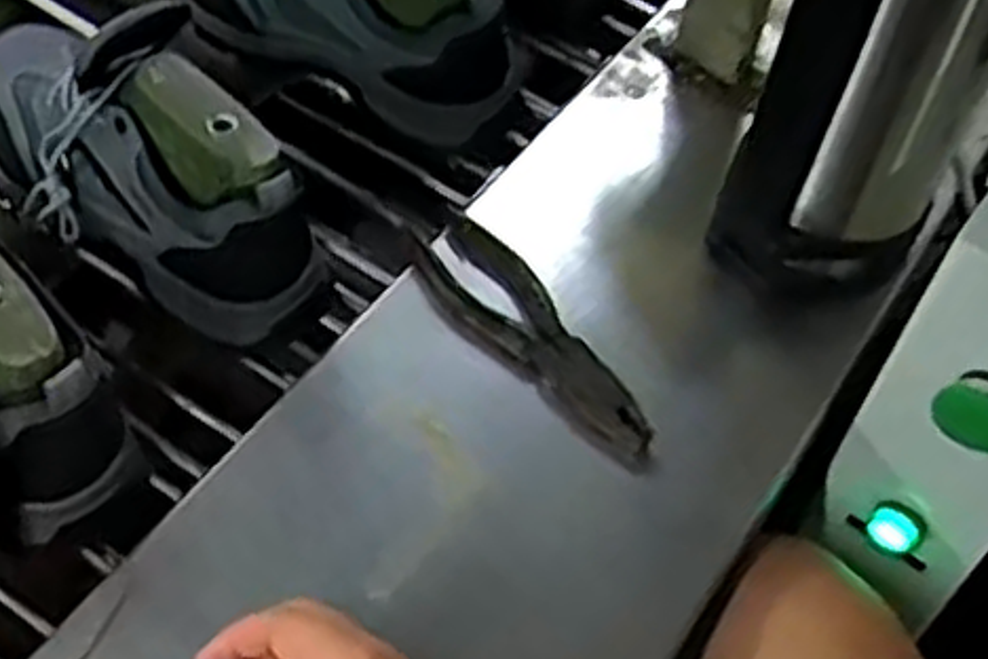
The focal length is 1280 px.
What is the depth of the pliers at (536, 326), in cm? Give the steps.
Edges: (409, 229), (644, 464)
Actual span across the line of sight ≈ 18.4 cm
Span in the image = √((644 - 409)² + (464 - 229)²) = 332 px
Distance = focal length × actual span / span in the image = 1280 × 18.4 / 332 = 70.9 cm
